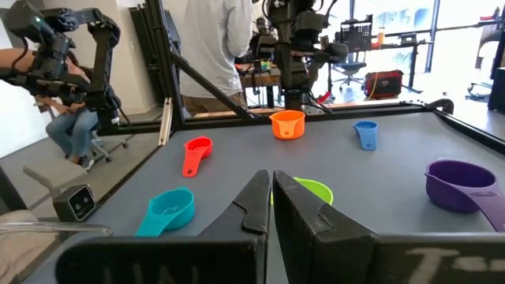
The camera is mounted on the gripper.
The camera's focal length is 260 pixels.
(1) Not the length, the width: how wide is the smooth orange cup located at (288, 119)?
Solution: 8.2 cm
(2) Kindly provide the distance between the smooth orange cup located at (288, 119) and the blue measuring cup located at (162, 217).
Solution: 44.4 cm
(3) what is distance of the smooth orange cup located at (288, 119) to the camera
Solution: 70.3 cm
